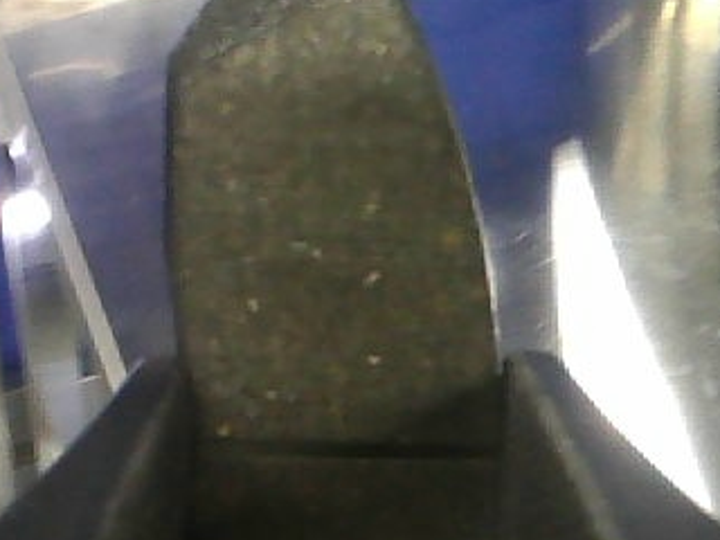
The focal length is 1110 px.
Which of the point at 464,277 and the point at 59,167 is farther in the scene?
the point at 59,167

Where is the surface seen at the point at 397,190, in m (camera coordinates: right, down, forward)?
(0.004, -0.008, 0.115)

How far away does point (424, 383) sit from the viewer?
0.118 metres

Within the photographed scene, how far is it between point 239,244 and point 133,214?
0.347 metres

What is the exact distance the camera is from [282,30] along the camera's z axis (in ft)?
0.369

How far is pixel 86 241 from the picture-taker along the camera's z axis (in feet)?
1.433

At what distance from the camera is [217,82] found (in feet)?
0.369

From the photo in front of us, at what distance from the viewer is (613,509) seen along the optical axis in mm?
89

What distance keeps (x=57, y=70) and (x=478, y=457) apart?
44.0 cm

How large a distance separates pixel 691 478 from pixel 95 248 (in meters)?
0.233

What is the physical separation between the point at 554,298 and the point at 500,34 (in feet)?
0.653

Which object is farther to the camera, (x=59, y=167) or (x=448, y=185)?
(x=59, y=167)

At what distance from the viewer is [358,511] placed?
4.72 inches

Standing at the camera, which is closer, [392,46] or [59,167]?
[392,46]

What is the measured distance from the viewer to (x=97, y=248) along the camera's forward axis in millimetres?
435

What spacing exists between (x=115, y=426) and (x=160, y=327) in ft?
1.011

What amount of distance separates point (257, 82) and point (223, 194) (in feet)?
0.040

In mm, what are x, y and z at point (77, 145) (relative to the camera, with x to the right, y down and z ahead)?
(-123, -54, 480)

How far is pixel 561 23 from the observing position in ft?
1.979

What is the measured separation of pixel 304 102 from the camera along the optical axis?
11.3 cm

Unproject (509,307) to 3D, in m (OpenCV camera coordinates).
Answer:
(0.058, 0.014, 0.435)
